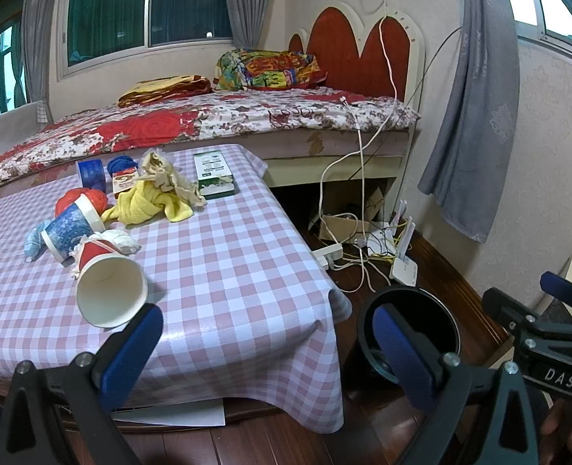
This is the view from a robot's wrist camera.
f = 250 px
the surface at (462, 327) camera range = 26.8 in
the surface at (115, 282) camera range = 7.3 in
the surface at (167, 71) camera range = 64.8 in
